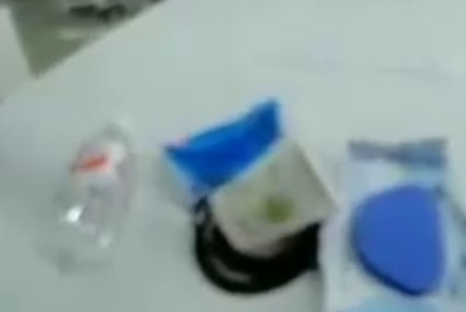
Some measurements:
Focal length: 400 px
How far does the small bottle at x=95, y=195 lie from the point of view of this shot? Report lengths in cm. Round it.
33 centimetres

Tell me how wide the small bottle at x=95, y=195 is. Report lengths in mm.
62 millimetres

